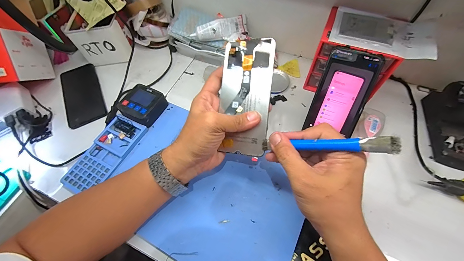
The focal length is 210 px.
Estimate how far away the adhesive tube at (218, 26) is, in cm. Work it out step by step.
Edges: (188, 36), (246, 25)
True size across the line of sight ≈ 12.8 cm
Size in the image = √((246 − 188)² + (36 − 25)²) = 59 px
Depth = focal length × true size / size in the image = 210 × 12.8 / 59 = 45.6 cm
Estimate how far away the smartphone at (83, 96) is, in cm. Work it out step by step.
Edges: (74, 68), (88, 123)
True size across the line of sight ≈ 12.2 cm
Size in the image = √((88 − 74)² + (123 − 68)²) = 57 px
Depth = focal length × true size / size in the image = 210 × 12.2 / 57 = 44.9 cm
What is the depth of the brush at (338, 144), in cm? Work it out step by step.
Edges: (292, 145), (401, 145)
True size across the line of sight ≈ 12.0 cm
Size in the image = 401 − 292 = 109 px
Depth = focal length × true size / size in the image = 210 × 12.0 / 109 = 23.1 cm
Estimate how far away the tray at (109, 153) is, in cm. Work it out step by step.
Edges: (133, 122), (72, 192)
True size across the line of sight ≈ 16.5 cm
Size in the image = √((133 − 72)² + (192 − 122)²) = 93 px
Depth = focal length × true size / size in the image = 210 × 16.5 / 93 = 37.3 cm
